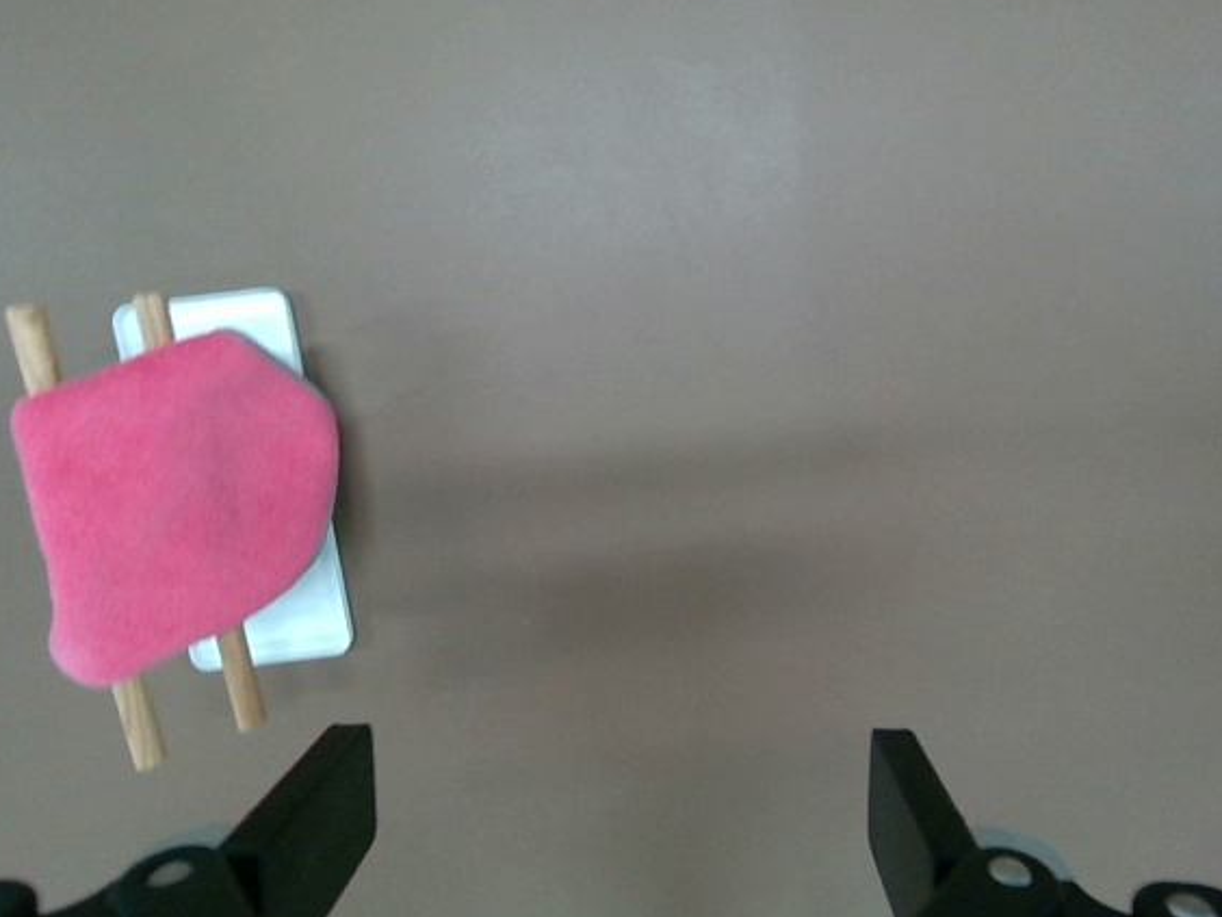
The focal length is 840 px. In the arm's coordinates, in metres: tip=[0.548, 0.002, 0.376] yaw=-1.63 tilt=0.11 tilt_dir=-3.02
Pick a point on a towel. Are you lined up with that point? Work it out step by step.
Towel: at (176, 506)
Where the gripper would land: (652, 406)
Offset right in the picture ≈ -0.245 m
Offset up in the picture ≈ -0.027 m
Picture right, in the arm's axes = (cos(yaw), sin(yaw)) = (cos(-1.63), sin(-1.63)) = (-0.059, -0.998)
Picture up, in the arm's axes = (-sin(yaw), cos(yaw)) = (0.998, -0.059)
Move = offset right × picture right + offset up × picture up = -0.245 × (-0.059, -0.998) + (-0.027) × (0.998, -0.059) = (-0.012, 0.246) m
New position = tip + move = (0.548, 0.002) + (-0.012, 0.246) = (0.536, 0.248) m
Distance to move = √((-0.012)² + 0.246²) = 0.246 m
Lined up (within 0.02 m)? 0.246 ≥ 0.02, so no
